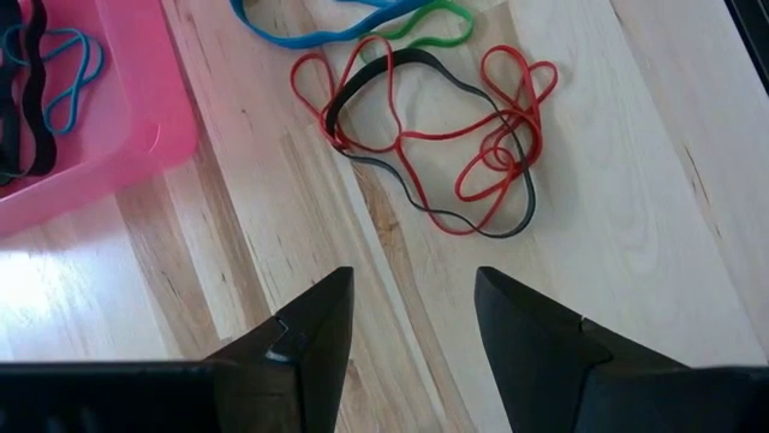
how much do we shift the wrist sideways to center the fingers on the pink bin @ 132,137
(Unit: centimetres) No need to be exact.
Estimate: 15 centimetres left.

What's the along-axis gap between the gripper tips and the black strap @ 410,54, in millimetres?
161 millimetres forward.

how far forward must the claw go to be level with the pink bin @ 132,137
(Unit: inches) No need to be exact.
Something like 5 inches.

